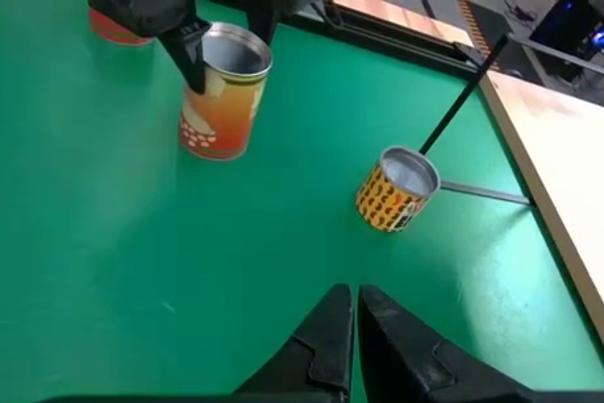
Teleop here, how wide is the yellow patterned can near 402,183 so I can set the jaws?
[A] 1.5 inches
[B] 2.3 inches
[B] 2.3 inches
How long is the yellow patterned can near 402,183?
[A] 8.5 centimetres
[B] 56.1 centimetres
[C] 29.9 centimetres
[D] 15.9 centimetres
[A] 8.5 centimetres
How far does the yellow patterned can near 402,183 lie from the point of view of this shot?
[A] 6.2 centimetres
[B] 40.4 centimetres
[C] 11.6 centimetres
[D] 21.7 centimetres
[B] 40.4 centimetres
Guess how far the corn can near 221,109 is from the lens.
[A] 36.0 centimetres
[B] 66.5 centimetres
[A] 36.0 centimetres
